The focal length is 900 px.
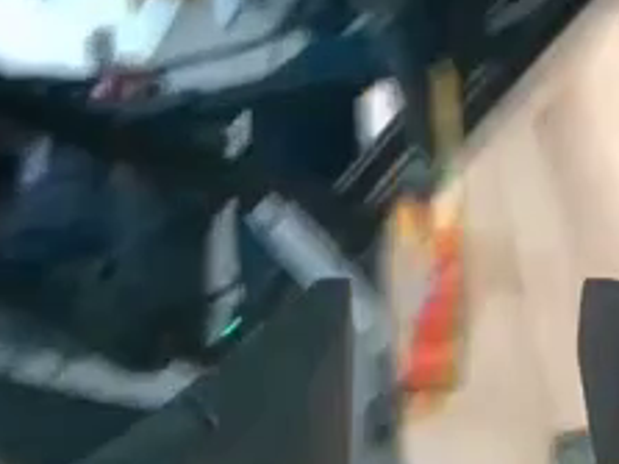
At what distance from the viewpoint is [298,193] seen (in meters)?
0.734

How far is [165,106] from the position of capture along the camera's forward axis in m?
0.659

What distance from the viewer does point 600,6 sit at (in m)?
0.576

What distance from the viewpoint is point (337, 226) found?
757 millimetres

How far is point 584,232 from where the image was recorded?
1.732 feet

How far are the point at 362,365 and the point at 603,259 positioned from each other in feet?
0.866

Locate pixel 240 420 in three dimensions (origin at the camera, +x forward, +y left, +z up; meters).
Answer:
(0.070, 0.005, -0.014)

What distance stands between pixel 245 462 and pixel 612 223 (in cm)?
48.1

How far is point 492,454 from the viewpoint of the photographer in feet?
1.801

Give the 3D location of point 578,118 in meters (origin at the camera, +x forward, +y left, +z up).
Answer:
(0.564, -0.174, 0.073)

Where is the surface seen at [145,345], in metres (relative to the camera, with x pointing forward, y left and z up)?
(0.929, 0.161, -0.112)

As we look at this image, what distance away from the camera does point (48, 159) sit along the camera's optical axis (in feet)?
4.989

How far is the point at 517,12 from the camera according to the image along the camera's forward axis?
24.02 inches

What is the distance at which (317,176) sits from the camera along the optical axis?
0.741 meters
